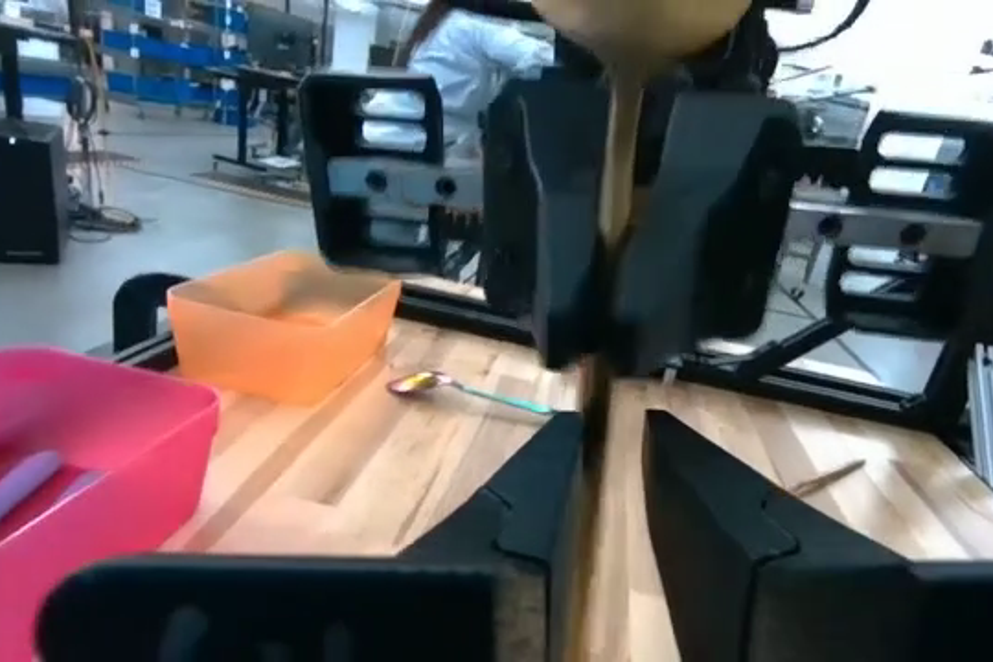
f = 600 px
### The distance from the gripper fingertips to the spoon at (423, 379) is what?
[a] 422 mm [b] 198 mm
a

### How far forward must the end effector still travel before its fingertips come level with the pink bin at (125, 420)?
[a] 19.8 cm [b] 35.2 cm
a

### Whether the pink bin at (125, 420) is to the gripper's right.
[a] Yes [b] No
b

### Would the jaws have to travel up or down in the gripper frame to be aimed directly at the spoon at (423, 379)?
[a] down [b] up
a

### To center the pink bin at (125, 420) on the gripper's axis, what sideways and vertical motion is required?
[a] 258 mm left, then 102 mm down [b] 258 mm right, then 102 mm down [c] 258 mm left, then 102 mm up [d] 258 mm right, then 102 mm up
a

